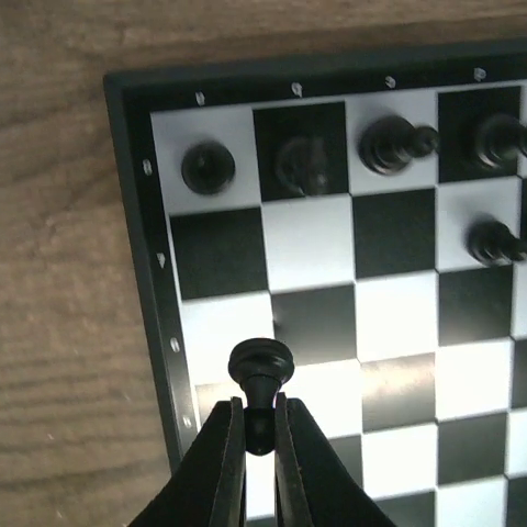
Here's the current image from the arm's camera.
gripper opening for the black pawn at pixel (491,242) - 1.8cm
